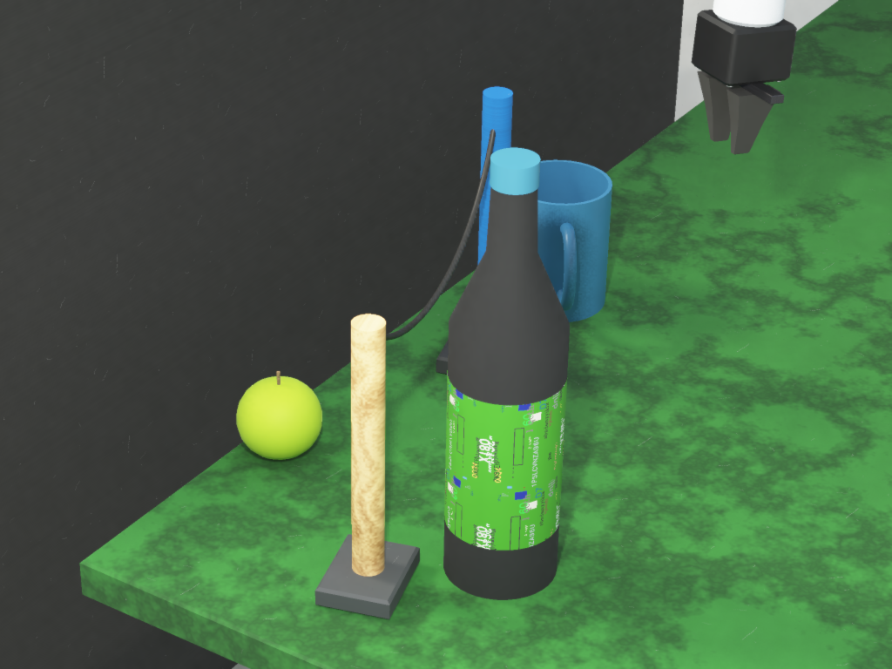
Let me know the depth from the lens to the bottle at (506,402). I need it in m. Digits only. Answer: 1.35
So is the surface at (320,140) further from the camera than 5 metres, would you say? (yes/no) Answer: no
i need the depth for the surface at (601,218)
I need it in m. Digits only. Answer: 1.72
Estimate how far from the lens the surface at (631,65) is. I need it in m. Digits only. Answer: 2.75
